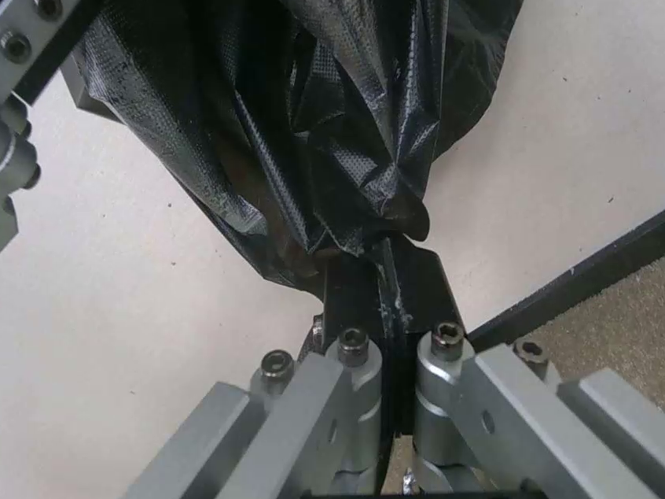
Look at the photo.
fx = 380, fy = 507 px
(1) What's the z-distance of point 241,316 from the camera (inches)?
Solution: 20.6 inches
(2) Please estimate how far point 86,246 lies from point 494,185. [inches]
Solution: 18.5 inches
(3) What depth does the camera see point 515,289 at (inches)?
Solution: 20.5 inches
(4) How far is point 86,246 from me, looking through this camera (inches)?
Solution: 17.4 inches
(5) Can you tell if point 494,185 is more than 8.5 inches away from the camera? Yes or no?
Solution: yes
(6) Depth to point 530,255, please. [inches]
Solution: 19.0 inches
